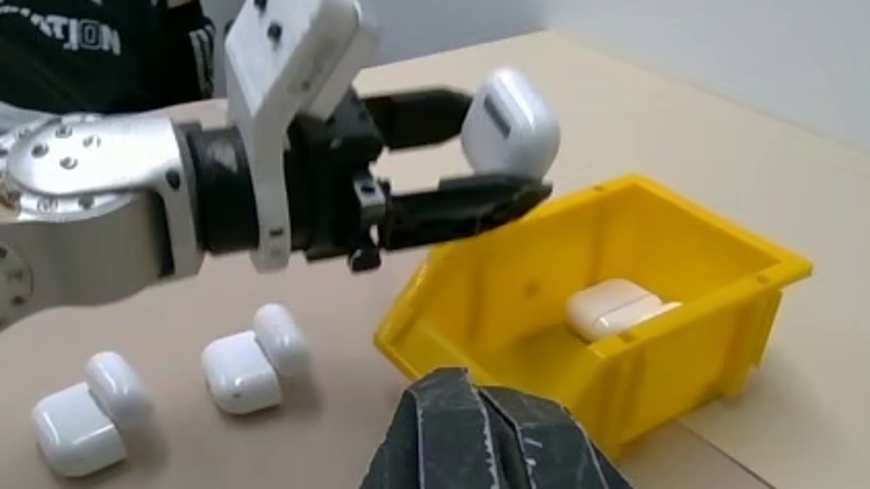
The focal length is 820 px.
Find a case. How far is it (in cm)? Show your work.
Location: (512, 120)
Endpoints: (507, 174), (516, 70)
Size in pixels = sqrt((516 - 507)**2 + (174 - 70)**2) = 104 px
Real size ~ 4.4 cm
Depth = focal length * real size / size in pixels = 820 * 4.4 / 104 = 34.7 cm
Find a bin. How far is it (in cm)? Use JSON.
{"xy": [495, 306], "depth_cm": 41.3}
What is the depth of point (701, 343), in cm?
35.4
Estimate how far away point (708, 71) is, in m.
0.74
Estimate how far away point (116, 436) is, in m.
0.36
